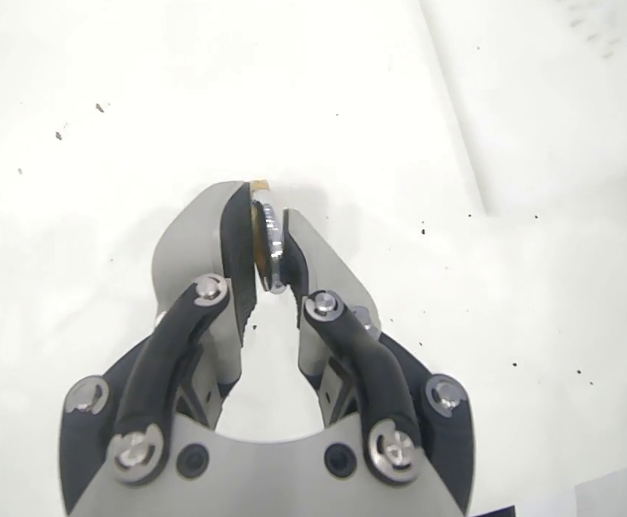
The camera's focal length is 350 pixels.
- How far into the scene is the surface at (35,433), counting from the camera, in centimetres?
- about 17.6 cm
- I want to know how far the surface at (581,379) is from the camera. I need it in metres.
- about 0.213 m
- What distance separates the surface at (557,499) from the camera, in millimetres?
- about 231 mm
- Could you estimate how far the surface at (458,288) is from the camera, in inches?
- about 7.5 in
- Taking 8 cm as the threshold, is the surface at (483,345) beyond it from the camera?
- yep
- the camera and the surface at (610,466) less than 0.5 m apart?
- yep
